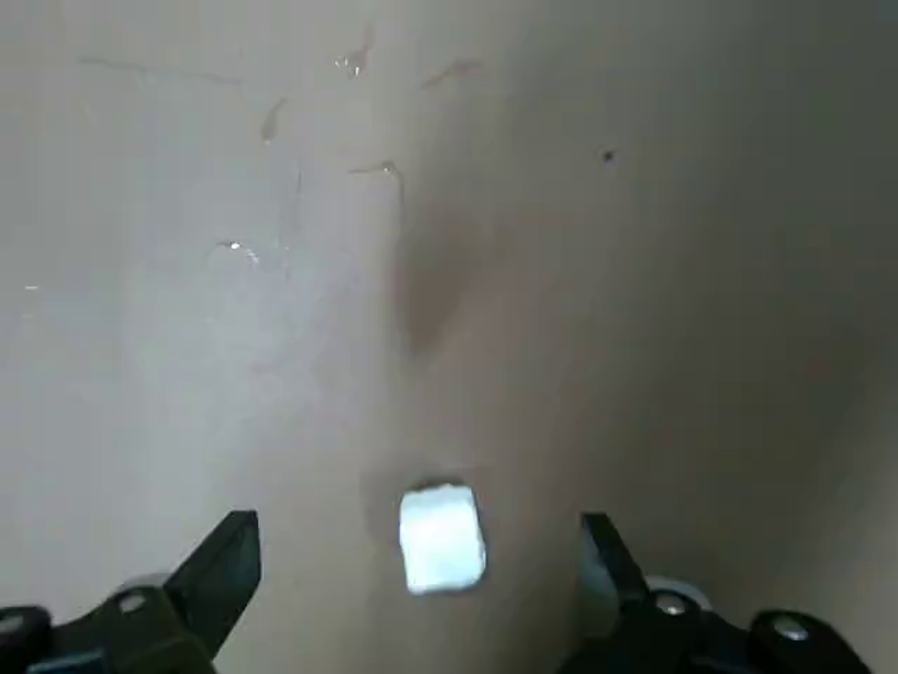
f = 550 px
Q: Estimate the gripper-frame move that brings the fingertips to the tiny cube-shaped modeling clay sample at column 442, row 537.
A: Right: 0.1 inches / down: 1.6 inches / forward: 2.8 inches.
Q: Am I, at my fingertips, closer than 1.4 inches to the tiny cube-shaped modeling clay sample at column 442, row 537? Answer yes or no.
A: No.
